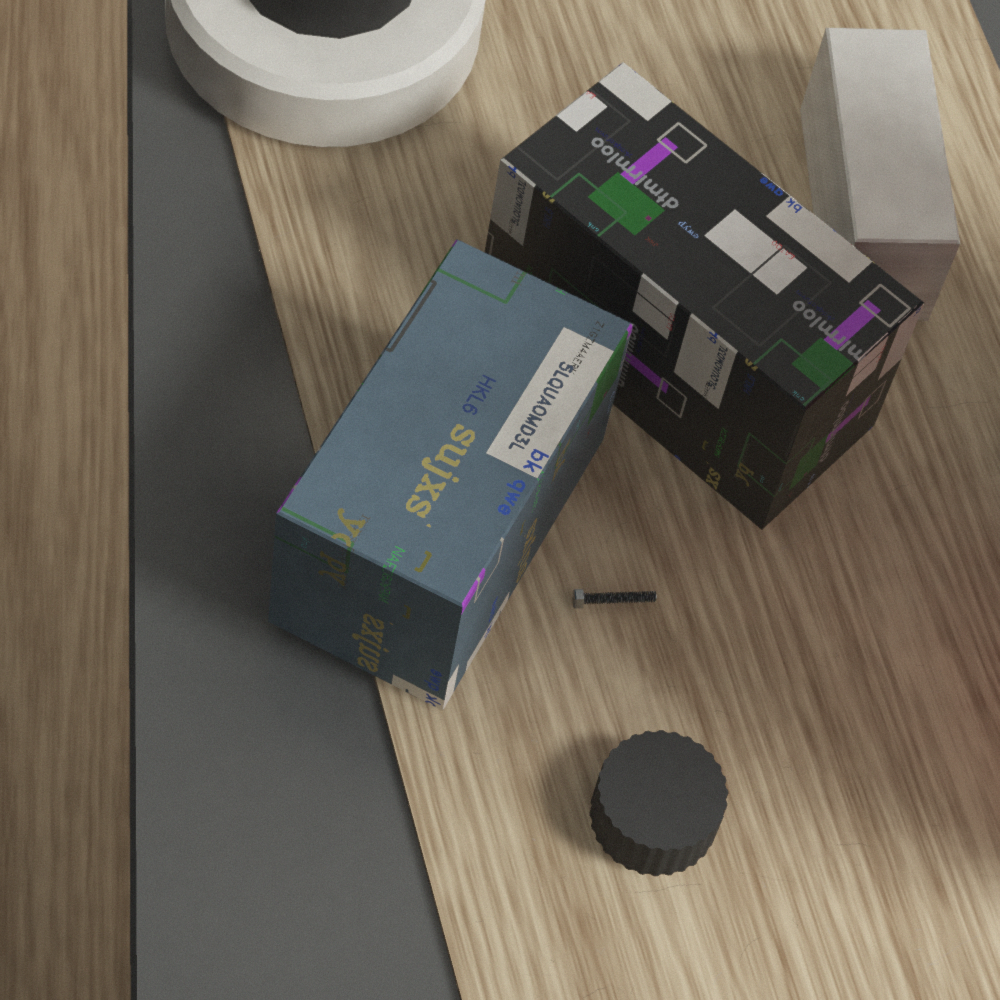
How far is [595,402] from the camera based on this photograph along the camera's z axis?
0.927 metres

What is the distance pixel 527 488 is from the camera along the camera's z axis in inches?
35.02

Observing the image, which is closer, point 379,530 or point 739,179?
point 379,530

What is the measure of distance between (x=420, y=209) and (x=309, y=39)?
2.80 inches

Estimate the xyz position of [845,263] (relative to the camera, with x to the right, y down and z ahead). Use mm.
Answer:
(112, -77, 938)

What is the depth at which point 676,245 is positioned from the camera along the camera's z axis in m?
0.935

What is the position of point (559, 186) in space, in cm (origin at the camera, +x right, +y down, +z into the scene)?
(1.9, -10.2, 94.2)

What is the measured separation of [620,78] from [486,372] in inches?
4.89

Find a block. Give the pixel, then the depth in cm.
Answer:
[882,154], 99.8 cm

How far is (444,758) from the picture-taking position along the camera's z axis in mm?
920

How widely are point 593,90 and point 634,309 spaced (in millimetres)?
78

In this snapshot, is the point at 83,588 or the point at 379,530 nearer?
the point at 379,530

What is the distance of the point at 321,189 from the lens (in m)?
1.027

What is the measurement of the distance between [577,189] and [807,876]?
0.233 metres

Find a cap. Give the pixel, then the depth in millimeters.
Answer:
(658, 803), 897 millimeters

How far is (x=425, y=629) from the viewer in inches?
35.03

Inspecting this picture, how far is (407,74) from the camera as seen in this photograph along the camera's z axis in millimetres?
1014

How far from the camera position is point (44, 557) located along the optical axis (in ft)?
5.532

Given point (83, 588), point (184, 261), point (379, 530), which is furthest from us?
point (83, 588)
